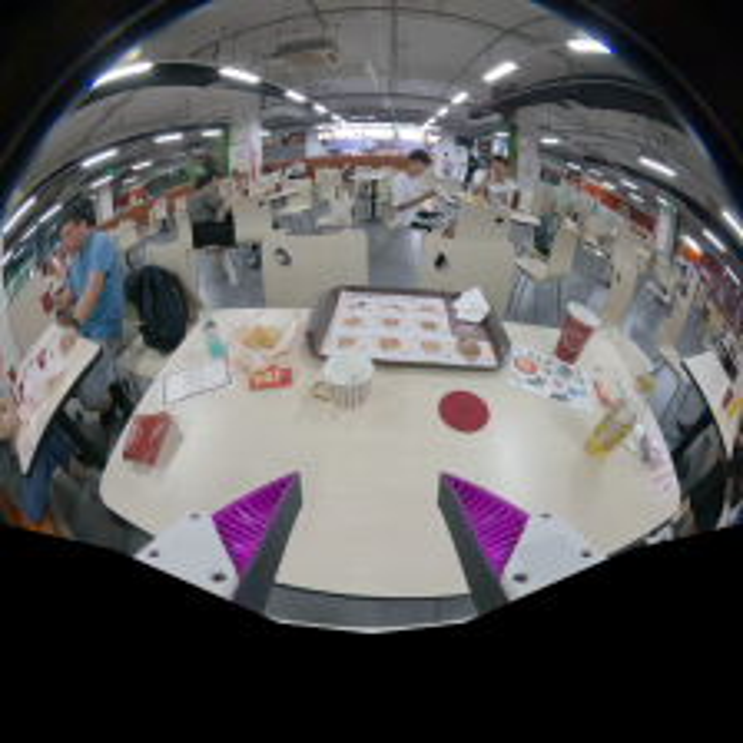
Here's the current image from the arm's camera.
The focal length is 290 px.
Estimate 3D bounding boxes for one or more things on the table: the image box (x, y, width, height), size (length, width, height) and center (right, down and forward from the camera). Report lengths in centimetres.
- white striped cup: [322, 352, 53, 56], [7.9, 7.5, 5.9], [-3.7, 1.6, 47.9] cm

